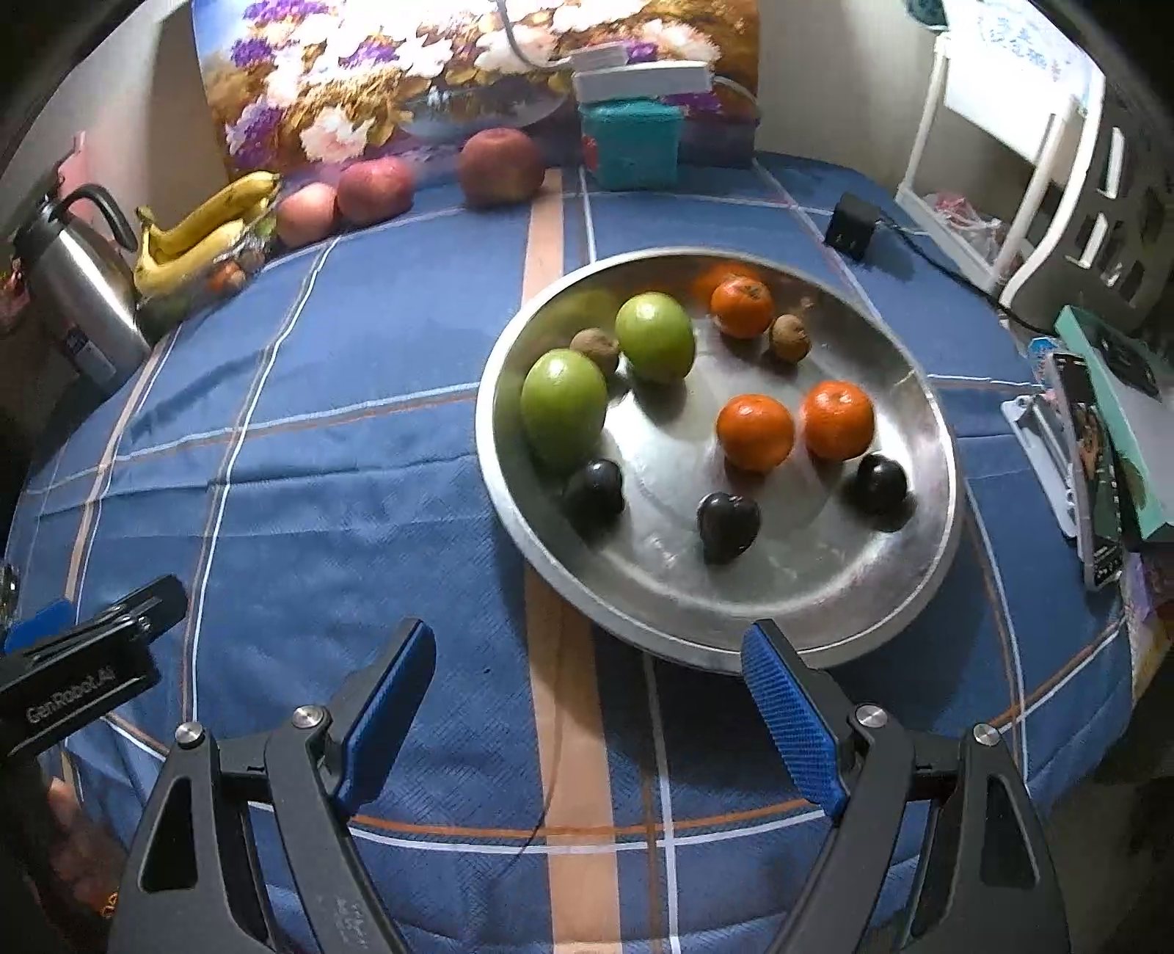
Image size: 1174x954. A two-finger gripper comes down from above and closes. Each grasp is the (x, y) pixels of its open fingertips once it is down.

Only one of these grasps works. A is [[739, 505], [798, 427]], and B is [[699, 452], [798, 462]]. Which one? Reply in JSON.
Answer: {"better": "B", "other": "slips"}

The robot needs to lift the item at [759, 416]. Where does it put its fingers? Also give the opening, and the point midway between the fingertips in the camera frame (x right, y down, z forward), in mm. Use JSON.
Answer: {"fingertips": [[693, 419], [802, 475]], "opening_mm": 58, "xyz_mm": [76, -27, 197]}

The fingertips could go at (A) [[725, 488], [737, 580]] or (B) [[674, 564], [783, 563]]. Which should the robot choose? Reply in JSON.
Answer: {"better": "A", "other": "slips"}

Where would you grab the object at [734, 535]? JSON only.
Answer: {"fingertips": [[674, 500], [770, 561]]}

